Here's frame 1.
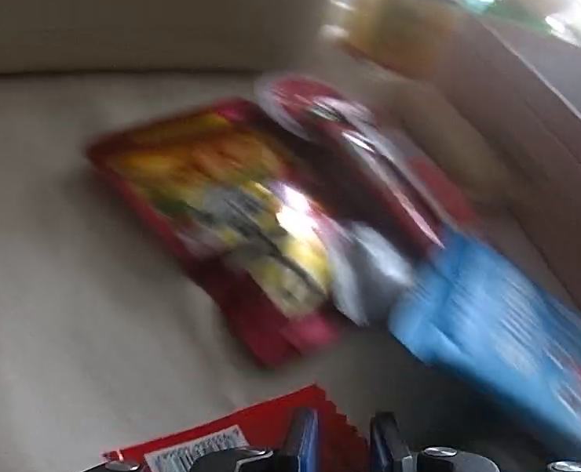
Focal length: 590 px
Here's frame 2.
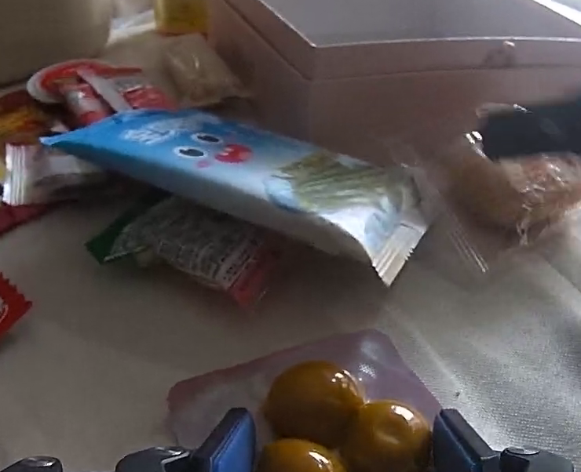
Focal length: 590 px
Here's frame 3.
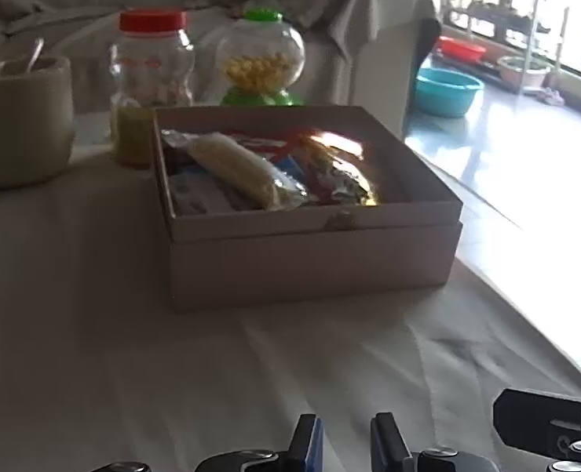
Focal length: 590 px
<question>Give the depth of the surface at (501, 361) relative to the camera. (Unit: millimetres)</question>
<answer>approx. 345mm</answer>
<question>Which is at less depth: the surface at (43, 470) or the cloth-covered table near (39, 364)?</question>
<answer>the surface at (43, 470)</answer>
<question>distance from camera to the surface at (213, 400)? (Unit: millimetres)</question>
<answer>approx. 305mm</answer>
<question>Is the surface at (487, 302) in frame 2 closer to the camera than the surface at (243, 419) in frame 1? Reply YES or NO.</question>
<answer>NO</answer>
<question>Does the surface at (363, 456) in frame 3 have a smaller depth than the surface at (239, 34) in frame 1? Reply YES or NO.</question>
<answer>YES</answer>
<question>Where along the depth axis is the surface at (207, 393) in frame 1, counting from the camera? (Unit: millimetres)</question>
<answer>approx. 182mm</answer>
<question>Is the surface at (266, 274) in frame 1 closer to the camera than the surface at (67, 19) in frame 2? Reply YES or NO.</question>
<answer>YES</answer>
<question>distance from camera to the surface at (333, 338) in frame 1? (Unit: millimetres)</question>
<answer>approx. 212mm</answer>
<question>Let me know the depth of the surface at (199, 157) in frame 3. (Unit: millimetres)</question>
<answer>approx. 441mm</answer>
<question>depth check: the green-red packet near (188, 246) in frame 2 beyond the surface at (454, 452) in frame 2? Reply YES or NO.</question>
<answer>YES</answer>
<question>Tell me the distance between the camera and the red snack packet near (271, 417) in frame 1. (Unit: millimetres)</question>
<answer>approx. 177mm</answer>
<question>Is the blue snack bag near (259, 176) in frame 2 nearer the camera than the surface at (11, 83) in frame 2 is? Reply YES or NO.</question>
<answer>YES</answer>
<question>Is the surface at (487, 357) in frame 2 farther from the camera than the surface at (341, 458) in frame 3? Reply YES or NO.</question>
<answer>NO</answer>
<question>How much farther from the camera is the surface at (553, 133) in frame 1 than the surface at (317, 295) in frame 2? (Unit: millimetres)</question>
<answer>68mm</answer>
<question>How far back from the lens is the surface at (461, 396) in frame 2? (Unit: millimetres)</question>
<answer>approx. 181mm</answer>
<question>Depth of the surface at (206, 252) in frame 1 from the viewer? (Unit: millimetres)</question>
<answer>approx. 220mm</answer>
